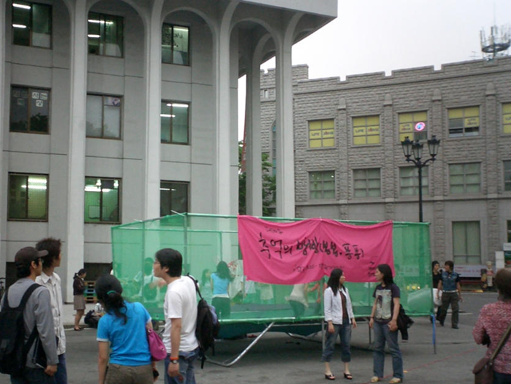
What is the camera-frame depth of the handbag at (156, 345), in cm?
520.0
